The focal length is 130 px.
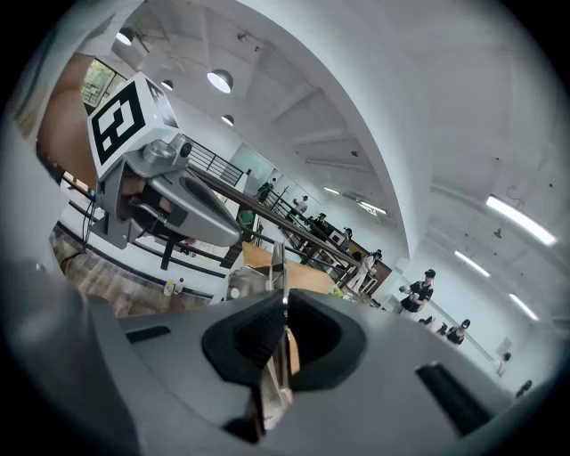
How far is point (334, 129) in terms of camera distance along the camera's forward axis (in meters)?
2.958

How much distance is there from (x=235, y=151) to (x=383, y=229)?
671.3cm

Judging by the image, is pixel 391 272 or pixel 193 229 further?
pixel 391 272

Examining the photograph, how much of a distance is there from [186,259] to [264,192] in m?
5.025

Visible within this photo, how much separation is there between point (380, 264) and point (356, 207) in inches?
103.51

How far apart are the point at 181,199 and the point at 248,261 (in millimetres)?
634

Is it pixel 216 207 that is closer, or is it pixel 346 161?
pixel 216 207

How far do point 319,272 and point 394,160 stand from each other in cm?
151.7

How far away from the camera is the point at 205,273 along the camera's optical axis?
1.325m

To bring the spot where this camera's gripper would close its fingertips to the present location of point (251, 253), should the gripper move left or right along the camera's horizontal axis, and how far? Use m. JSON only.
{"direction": "left", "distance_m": 0.217}

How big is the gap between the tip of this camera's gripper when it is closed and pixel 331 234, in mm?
3259

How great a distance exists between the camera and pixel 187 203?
0.103 metres

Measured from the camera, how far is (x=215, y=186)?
77.1 cm

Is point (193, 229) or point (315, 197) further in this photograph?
point (315, 197)

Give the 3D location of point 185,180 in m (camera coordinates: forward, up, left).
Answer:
(0.124, 0.051, 0.116)

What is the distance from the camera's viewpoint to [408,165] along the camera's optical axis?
1362mm

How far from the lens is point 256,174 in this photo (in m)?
5.668

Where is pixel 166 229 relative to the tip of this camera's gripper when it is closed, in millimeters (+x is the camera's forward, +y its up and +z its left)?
(3, 49, 118)

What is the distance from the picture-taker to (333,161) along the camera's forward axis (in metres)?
4.577

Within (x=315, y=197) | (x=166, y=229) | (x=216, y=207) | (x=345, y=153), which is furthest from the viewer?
(x=315, y=197)

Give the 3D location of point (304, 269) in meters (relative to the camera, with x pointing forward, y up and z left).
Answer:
(1.070, -0.365, -0.126)

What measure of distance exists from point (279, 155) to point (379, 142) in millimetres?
5050

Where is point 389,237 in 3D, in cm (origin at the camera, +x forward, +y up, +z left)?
(438.6, -45.9, -383.3)

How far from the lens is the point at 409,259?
344.1 cm

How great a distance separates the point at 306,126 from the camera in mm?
3592

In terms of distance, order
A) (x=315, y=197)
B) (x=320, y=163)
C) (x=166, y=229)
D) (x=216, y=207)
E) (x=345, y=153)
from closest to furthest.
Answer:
(x=166, y=229) → (x=216, y=207) → (x=345, y=153) → (x=320, y=163) → (x=315, y=197)

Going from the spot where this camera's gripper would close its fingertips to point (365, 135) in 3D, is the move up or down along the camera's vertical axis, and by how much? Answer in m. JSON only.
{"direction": "up", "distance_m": 0.896}
